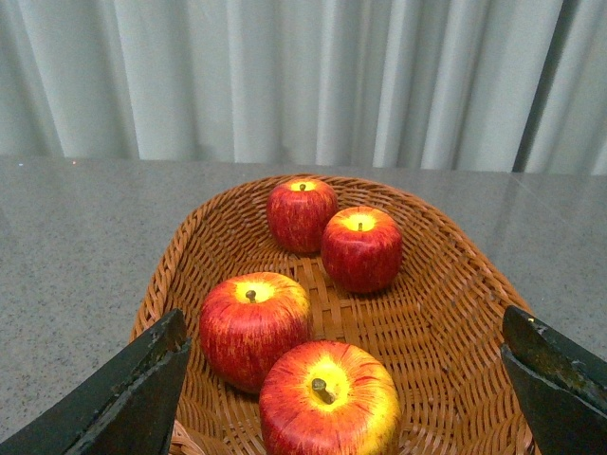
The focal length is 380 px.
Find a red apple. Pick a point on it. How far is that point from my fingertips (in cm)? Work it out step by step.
Where the fingertips would meet: at (336, 312), depth ≈ 10.2 cm
Red apple: at (302, 204), depth ≈ 34.5 cm
Forward = object depth - fingertip depth = 34.5 - 10.2 = 24.3 cm
Right of the fingertips ≈ -1.0 cm
Down from the fingertips ≈ -4.8 cm
Total distance = √(forward² + right² + down²) = √(24.3² + (-1.0)² + (-4.8)²) = 24.8 cm
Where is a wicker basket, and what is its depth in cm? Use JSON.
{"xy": [432, 327], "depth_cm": 29.3}
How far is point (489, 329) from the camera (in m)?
0.247
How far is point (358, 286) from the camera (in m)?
0.311
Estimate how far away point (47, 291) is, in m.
0.347
